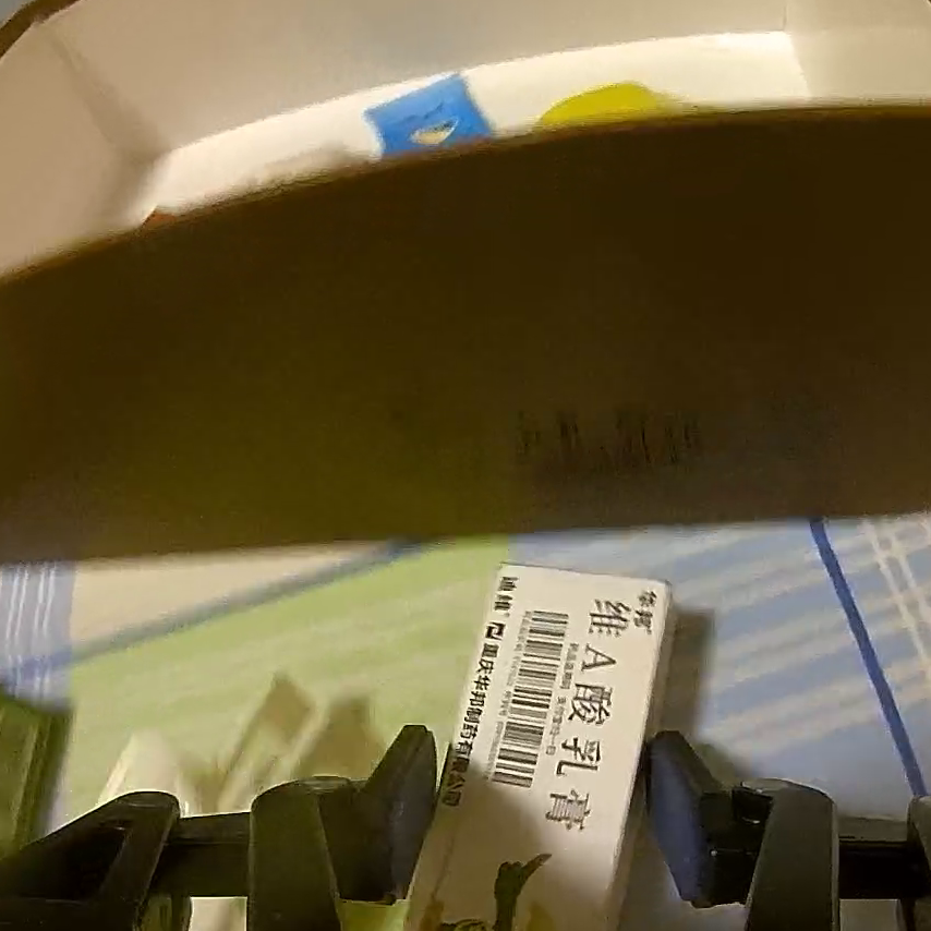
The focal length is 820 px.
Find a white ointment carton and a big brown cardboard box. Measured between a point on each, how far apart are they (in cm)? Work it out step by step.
White ointment carton: pixel (566, 736), depth ≈ 12.7 cm
Big brown cardboard box: pixel (378, 369), depth ≈ 14.3 cm
Offset in the image plane ≈ 7.0 cm
Depth offset = 14.3 - 12.7 = 1.6 cm
Total distance = sqrt(offset in the image plane^2 + depth offset^2) = sqrt(7.0^2 + 1.6^2) = 7.2 cm
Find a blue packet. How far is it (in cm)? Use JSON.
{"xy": [426, 118], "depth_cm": 29.3}
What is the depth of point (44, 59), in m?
0.274
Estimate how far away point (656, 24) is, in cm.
29.0
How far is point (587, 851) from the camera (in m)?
0.119
